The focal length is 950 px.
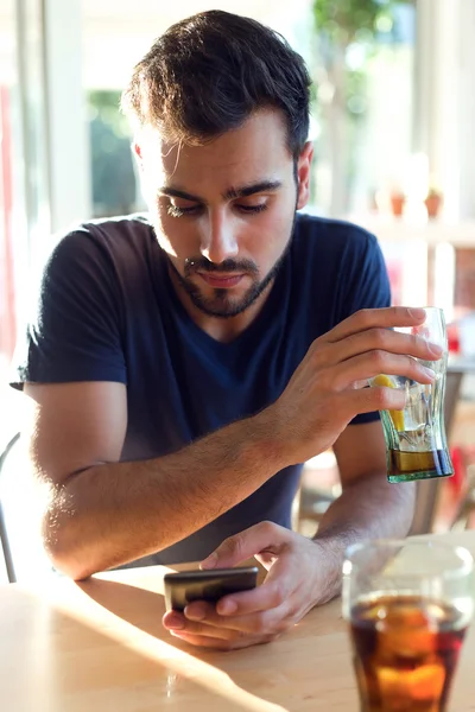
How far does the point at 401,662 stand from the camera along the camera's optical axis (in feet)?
2.30

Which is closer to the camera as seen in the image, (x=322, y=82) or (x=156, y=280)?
(x=156, y=280)

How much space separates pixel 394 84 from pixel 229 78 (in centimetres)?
309

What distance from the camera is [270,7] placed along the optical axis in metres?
3.93

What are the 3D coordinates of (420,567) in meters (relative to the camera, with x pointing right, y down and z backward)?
(0.14, 0.16, -0.73)

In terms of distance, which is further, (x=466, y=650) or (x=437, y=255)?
(x=437, y=255)

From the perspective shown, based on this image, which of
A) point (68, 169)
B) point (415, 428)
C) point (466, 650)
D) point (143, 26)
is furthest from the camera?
point (143, 26)

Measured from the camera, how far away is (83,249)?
5.23ft

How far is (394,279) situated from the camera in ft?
15.0

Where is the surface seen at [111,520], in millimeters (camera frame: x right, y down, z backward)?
(-173, 225, -1307)

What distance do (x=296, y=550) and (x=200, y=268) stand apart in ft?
1.69

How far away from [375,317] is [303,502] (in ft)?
7.86

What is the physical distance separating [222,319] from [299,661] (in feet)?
2.56

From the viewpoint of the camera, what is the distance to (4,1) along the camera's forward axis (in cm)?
318

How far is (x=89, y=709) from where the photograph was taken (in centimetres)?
88

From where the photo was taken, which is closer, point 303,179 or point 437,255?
point 303,179

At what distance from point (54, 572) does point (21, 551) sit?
1.43 m

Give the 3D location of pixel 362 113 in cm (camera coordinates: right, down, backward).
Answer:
(57, -110, -433)

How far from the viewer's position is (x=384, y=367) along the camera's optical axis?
1.13 meters

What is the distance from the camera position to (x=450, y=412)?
212 cm

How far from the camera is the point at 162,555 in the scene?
172cm

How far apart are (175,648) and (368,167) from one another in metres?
3.65

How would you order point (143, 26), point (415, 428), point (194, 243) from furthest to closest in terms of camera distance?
point (143, 26) → point (194, 243) → point (415, 428)
